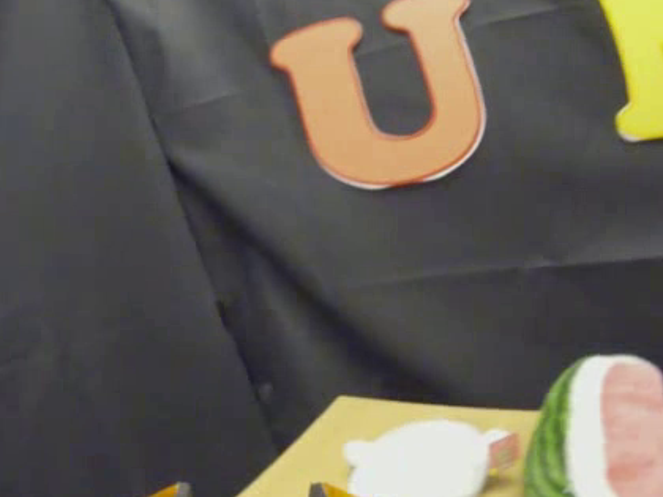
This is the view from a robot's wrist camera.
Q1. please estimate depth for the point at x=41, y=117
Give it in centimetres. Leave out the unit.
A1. 72.9

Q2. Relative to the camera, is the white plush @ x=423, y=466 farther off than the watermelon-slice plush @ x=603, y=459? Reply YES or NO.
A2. YES.

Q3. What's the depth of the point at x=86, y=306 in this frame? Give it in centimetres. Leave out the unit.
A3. 75.9

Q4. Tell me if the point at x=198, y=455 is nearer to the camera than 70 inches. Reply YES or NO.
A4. YES.

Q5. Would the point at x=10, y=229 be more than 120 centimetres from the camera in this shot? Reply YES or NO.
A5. NO.

